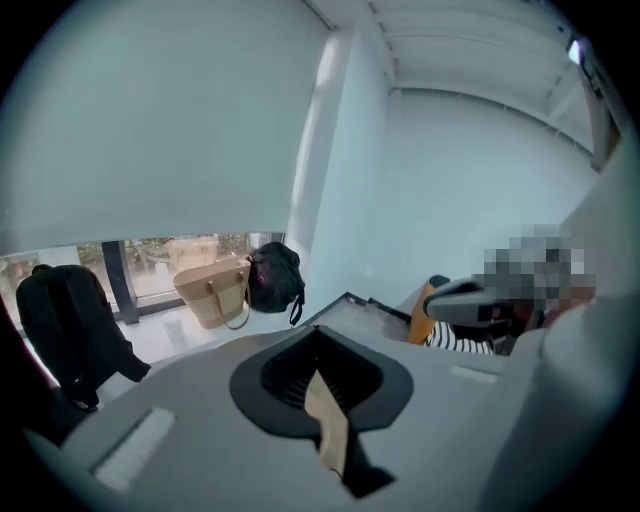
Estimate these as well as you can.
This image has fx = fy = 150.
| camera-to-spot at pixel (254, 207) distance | 70.4 centimeters. |
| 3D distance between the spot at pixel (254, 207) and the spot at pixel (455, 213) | 164.6 centimeters. |
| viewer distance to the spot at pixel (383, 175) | 140.3 centimeters. |
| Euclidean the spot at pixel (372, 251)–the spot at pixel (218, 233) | 143.4 centimeters. |
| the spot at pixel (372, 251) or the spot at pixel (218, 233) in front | The spot at pixel (218, 233). |
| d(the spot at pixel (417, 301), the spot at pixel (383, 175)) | 135.1 centimeters. |
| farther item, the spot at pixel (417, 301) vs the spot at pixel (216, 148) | The spot at pixel (417, 301). |
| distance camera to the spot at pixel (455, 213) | 109.8 centimeters. |
